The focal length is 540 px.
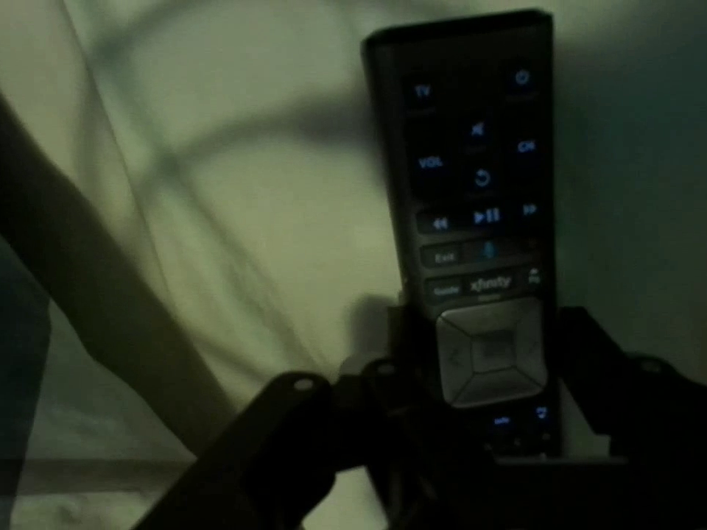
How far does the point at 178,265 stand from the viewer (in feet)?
0.633

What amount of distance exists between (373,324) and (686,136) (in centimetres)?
12.2

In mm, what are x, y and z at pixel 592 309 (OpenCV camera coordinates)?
(84, 16, 186)

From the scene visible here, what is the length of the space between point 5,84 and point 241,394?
0.131m

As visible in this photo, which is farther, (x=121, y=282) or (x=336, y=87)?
(x=121, y=282)

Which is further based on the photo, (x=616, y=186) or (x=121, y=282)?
(x=121, y=282)

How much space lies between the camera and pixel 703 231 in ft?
0.603

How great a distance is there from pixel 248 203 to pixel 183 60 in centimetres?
4.8

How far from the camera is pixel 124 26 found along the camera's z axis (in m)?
0.175

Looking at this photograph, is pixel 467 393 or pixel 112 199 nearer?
pixel 467 393

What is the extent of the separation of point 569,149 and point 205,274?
5.09 inches

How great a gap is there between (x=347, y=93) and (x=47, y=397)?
0.395 feet

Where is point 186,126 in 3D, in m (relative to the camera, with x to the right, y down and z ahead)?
(-0.053, -0.045, 0.179)

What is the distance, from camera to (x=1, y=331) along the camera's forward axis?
0.481 ft

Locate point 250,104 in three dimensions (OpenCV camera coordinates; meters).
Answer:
(-0.032, -0.051, 0.175)

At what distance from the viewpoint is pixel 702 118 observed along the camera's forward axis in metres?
0.171

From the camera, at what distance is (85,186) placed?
192 millimetres

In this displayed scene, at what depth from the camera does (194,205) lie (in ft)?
0.606

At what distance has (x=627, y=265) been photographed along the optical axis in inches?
7.18

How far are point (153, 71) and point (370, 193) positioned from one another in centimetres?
7.9

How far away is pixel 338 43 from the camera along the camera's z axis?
0.167 m
